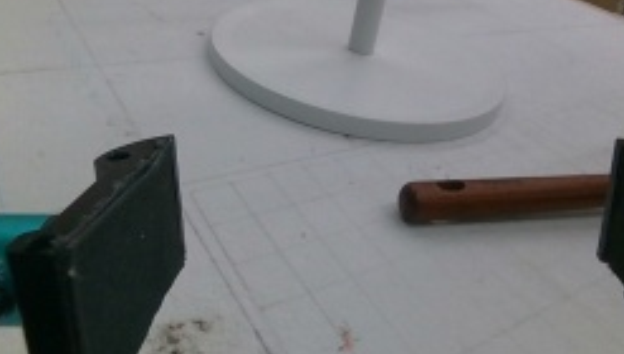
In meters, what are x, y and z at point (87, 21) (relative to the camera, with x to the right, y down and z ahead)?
(-0.155, -0.108, 0.379)

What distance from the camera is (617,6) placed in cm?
266.2

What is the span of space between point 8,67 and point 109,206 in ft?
0.934

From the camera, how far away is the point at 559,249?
9.96 inches

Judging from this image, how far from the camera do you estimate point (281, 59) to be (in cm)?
35.1

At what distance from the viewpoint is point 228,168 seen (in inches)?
10.47

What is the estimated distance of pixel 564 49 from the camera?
0.500 meters

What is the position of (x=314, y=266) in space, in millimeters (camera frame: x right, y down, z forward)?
(1, 35, 221)

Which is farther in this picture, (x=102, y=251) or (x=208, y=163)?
(x=208, y=163)

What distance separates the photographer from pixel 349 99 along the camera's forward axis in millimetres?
318

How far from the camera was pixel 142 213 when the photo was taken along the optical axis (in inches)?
3.39

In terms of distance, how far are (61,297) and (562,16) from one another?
0.645 metres

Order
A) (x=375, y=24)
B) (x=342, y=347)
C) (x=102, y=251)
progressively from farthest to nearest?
(x=375, y=24) > (x=342, y=347) > (x=102, y=251)

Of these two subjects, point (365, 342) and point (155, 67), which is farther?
point (155, 67)

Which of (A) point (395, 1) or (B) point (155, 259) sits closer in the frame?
(B) point (155, 259)

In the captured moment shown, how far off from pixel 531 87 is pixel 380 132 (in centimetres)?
17.2

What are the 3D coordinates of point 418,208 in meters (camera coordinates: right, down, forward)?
(0.047, 0.014, 0.243)

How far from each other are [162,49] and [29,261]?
0.319 meters

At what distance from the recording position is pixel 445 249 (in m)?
0.241

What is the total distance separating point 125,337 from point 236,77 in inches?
10.27

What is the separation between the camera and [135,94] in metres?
0.308

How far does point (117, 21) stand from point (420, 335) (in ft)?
1.006

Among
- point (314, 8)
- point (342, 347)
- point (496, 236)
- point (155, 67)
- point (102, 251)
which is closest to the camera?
point (102, 251)
